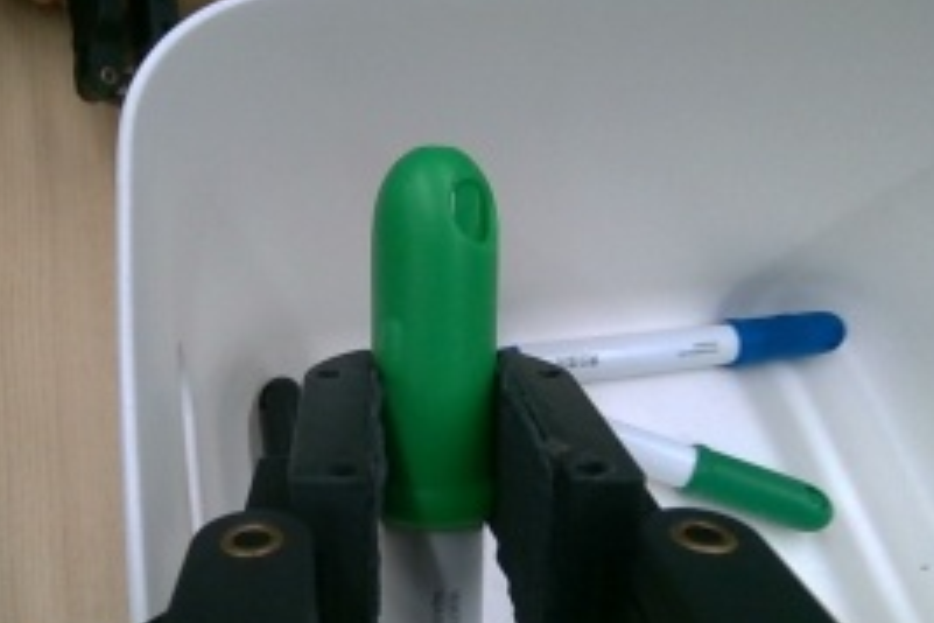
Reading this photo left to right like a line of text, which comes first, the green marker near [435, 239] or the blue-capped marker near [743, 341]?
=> the green marker
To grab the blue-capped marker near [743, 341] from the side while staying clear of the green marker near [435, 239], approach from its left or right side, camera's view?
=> right
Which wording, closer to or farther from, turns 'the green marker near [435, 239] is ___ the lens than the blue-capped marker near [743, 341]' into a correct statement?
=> closer to
